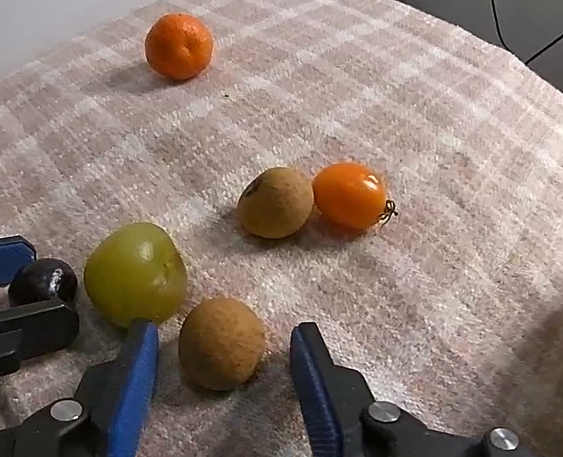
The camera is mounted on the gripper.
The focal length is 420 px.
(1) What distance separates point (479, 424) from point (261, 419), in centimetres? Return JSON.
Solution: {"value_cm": 7.2}
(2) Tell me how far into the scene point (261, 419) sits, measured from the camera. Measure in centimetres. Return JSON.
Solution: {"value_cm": 11.5}
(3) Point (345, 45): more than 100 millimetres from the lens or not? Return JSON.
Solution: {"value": true}
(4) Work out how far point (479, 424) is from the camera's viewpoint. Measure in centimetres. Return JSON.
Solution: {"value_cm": 11.6}
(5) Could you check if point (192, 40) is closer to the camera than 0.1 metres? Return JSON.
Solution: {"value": false}
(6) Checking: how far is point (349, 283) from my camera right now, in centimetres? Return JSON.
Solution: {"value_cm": 14.8}
